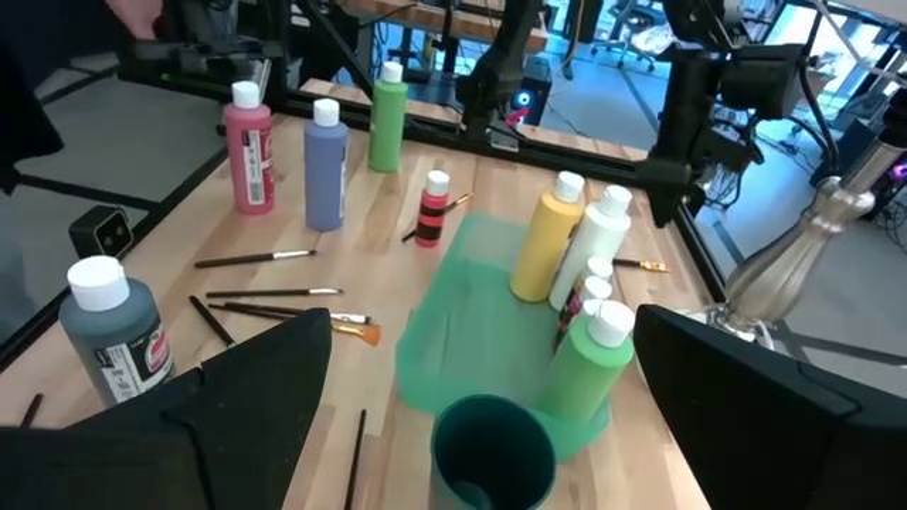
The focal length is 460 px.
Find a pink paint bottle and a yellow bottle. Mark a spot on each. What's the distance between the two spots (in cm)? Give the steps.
Pink paint bottle: pixel (247, 114), depth ≈ 51.5 cm
Yellow bottle: pixel (559, 207), depth ≈ 47.6 cm
Gap across the image ≈ 35.9 cm
Depth gap = 51.5 - 47.6 = 3.9 cm
Distance = sqrt(gap across the image^2 + depth gap^2) = sqrt(35.9^2 + 3.9^2) = 36.1 cm
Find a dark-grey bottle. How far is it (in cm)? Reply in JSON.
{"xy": [118, 326], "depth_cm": 28.1}
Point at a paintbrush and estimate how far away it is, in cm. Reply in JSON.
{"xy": [464, 199], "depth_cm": 71.5}
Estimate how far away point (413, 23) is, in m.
1.686
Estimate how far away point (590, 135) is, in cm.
321.6
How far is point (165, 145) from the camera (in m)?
2.257
